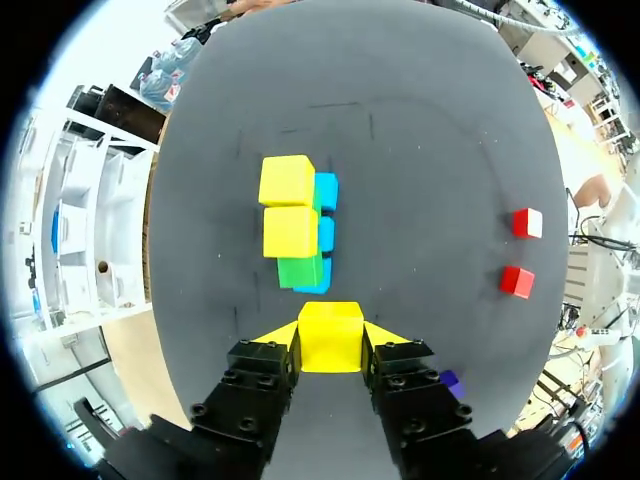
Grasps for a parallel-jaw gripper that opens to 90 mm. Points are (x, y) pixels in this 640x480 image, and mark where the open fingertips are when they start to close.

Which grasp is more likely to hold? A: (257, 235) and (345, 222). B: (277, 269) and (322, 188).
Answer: A

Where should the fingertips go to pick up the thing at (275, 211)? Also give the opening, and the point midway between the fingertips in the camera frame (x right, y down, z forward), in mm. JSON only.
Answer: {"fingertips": [[263, 215], [332, 207]], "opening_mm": 55, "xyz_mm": [-25, -25, 157]}

